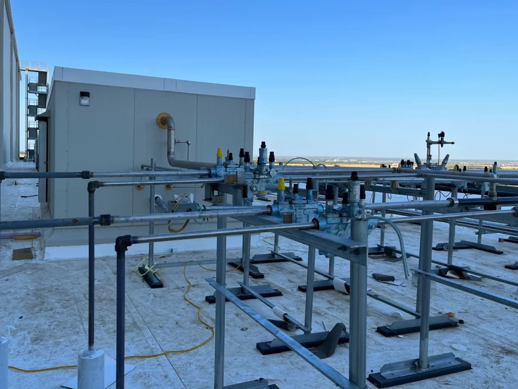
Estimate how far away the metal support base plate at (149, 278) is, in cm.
487.5
